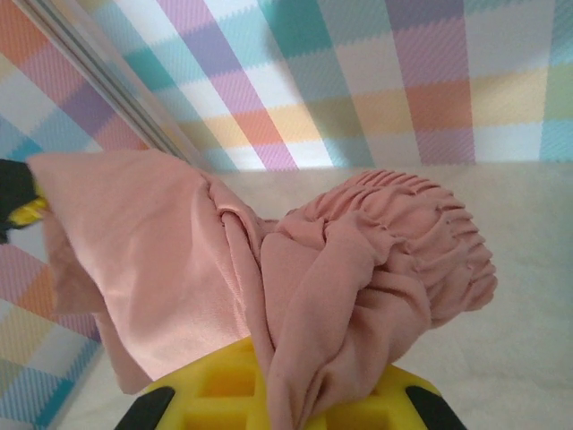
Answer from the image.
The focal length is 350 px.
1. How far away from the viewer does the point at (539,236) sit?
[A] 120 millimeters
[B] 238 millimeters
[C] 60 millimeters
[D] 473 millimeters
D
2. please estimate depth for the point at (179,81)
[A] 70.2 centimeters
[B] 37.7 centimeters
A
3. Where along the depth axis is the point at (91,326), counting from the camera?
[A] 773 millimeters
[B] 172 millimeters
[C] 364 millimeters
A
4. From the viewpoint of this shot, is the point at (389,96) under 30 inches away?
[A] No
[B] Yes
B
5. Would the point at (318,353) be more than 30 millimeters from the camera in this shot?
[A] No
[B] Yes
B
